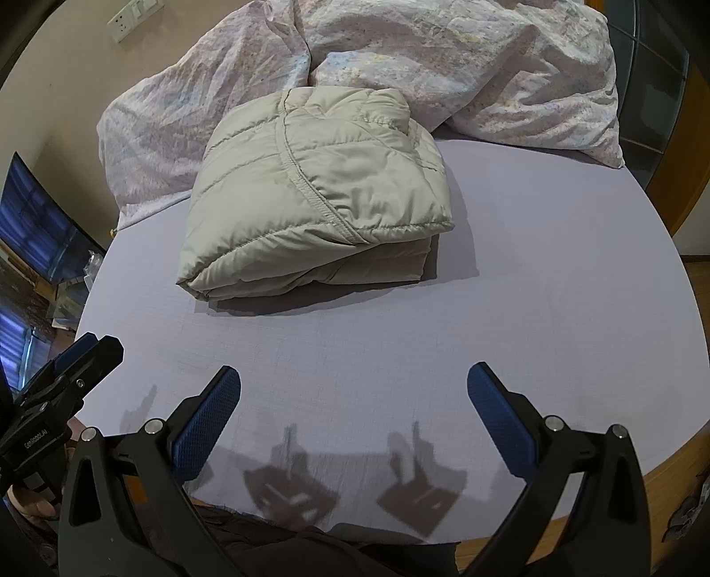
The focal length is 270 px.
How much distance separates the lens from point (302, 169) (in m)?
0.22

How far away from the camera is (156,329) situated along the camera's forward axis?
307mm

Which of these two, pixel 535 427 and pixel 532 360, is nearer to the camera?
pixel 535 427

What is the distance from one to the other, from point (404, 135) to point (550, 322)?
0.776 feet

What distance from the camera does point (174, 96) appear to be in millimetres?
320

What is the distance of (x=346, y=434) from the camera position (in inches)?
8.26

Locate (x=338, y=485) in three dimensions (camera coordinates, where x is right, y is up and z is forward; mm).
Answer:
(-13, -168, 187)

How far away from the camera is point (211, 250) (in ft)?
0.73

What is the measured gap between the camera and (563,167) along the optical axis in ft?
1.03

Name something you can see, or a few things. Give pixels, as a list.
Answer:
- wall socket (132, 17)
- dark screen (40, 226)

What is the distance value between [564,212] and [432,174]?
0.699 ft

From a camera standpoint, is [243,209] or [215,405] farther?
[243,209]

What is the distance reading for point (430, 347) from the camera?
0.766 ft

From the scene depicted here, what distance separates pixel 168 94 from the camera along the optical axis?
0.31 m

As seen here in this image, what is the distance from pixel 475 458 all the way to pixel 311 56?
0.56 metres

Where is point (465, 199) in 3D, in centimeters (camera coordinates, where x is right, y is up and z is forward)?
(14.0, 11.2, 31.1)

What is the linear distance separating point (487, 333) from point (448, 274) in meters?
0.07

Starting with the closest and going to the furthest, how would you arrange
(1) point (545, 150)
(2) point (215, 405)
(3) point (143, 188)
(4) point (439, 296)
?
1. (2) point (215, 405)
2. (4) point (439, 296)
3. (1) point (545, 150)
4. (3) point (143, 188)
